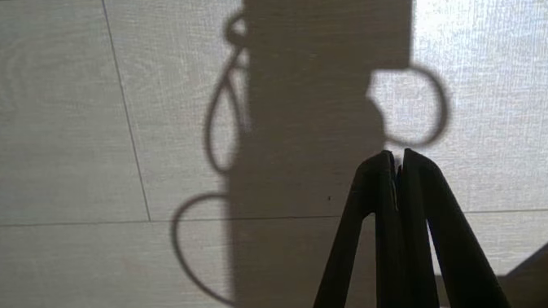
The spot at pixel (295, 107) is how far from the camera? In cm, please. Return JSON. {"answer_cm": 44.3}
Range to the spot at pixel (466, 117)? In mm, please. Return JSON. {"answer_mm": 422}
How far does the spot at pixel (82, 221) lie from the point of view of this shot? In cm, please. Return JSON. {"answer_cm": 51.2}
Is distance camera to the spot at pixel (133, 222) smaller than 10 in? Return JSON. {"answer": false}
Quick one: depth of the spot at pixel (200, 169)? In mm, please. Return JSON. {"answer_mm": 474}
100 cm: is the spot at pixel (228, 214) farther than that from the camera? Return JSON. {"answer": false}
